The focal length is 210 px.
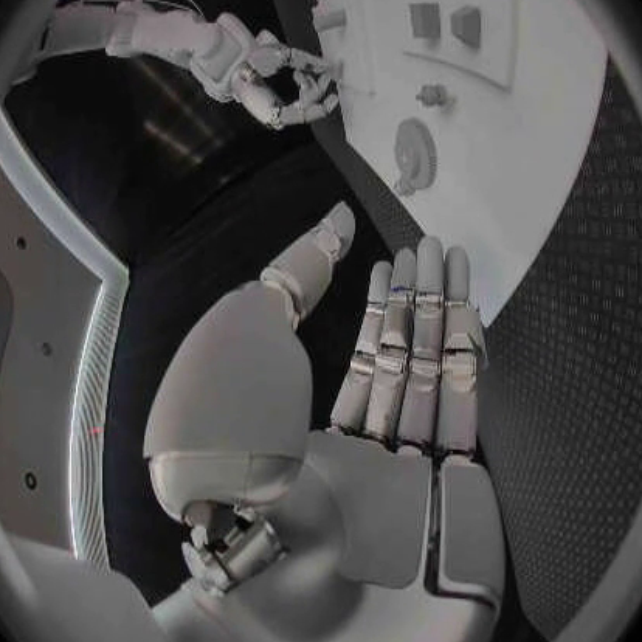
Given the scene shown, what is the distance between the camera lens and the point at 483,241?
0.145 metres

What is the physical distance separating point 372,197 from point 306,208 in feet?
2.768

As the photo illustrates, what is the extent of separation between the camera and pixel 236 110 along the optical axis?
0.988 metres

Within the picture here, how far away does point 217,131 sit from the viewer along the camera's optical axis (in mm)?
1032

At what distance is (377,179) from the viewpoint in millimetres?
329

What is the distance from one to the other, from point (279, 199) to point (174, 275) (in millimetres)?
819

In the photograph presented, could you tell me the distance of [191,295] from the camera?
1.079 m

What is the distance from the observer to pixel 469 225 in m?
0.155

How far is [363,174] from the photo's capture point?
388 mm

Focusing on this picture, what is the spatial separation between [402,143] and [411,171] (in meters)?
0.027

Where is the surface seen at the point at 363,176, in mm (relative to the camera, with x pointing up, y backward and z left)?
(243, -391, -90)

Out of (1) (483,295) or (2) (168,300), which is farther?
(2) (168,300)

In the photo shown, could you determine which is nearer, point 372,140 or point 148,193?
point 372,140

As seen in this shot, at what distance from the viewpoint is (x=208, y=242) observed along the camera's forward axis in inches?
47.83

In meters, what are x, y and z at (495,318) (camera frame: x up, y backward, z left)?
(0.000, -0.165, -0.173)

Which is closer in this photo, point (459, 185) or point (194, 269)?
point (459, 185)

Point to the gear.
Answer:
[414, 148]

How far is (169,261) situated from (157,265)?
154mm
